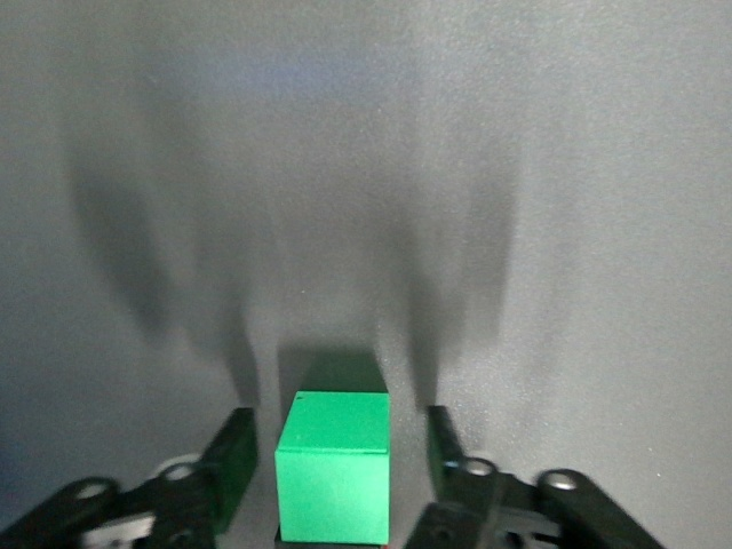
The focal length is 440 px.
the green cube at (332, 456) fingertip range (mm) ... 35
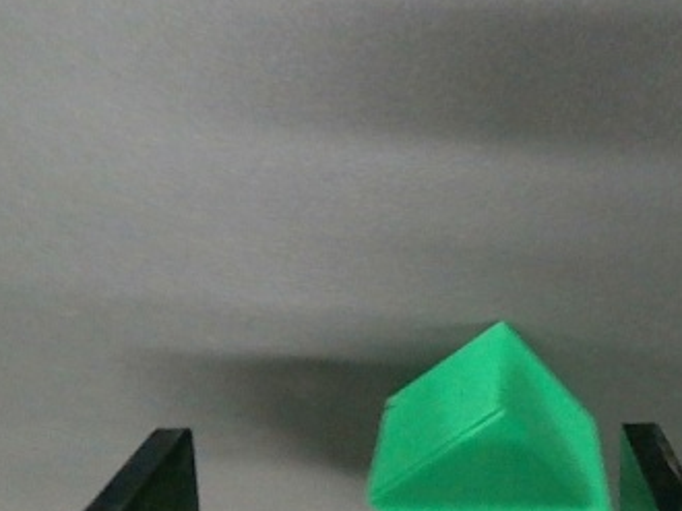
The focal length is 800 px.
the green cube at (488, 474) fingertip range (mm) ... 24
